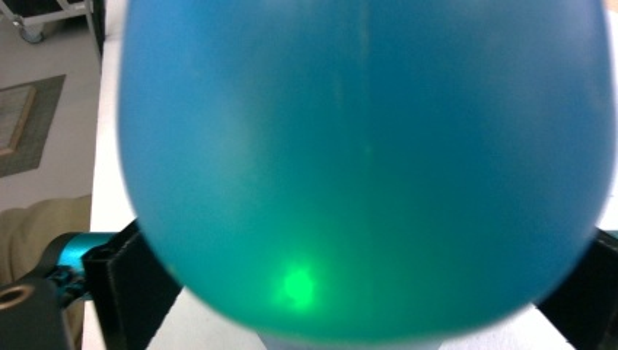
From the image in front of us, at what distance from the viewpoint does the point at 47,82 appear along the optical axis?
4.585 feet

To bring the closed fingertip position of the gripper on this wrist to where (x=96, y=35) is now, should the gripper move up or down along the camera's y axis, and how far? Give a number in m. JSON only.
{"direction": "up", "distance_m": 0.166}

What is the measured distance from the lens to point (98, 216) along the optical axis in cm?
21.9

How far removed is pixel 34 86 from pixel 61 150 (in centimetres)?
47.4

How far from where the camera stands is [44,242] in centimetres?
33.7

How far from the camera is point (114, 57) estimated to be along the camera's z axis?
34.0cm

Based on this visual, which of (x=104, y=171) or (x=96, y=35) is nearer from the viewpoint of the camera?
(x=104, y=171)

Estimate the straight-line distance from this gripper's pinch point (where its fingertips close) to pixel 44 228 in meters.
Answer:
0.384

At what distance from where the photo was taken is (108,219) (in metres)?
0.217

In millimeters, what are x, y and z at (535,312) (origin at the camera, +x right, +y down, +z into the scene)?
(116, 71, 161)

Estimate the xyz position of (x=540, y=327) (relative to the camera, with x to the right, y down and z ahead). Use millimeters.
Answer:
(115, 76, 157)

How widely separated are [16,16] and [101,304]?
6.556 ft

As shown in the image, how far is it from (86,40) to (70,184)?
0.968 metres

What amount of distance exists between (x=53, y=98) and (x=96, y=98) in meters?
0.200

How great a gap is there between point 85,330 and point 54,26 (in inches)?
85.40

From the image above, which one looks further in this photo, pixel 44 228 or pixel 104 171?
pixel 44 228

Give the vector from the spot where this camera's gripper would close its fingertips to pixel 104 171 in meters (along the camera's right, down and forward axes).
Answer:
(-0.167, -0.009, 0.132)

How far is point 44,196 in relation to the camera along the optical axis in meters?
1.023

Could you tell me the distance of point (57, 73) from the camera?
1432 mm

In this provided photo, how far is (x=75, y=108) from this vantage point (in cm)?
127.8

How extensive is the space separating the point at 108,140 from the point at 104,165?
0.028 metres

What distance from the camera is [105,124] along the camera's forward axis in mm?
278

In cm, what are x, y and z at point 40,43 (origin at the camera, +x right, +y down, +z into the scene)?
(-137.3, -67.4, 161.1)
